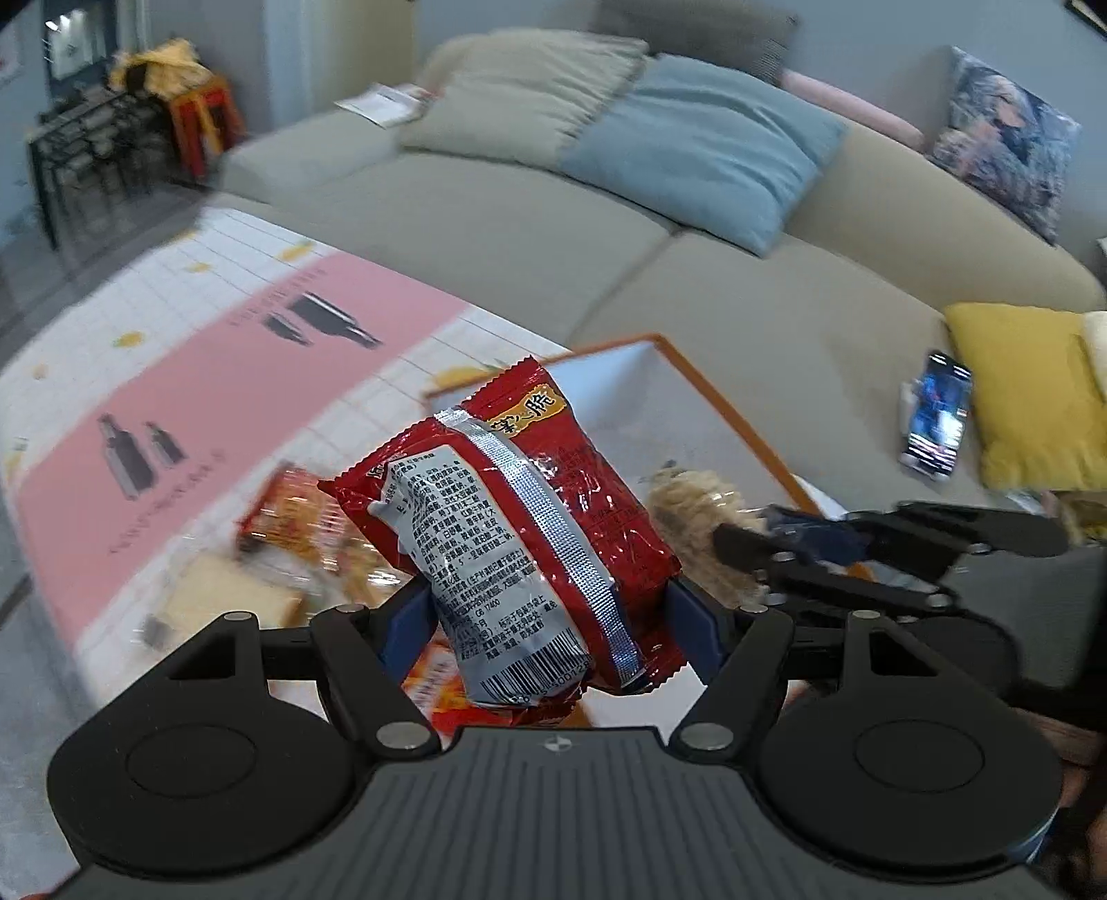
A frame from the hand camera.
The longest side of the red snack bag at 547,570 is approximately 0.092 metres.
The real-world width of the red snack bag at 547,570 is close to 0.062 metres.
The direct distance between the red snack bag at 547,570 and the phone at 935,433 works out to 0.578 metres.
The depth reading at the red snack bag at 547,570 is 0.125 metres.
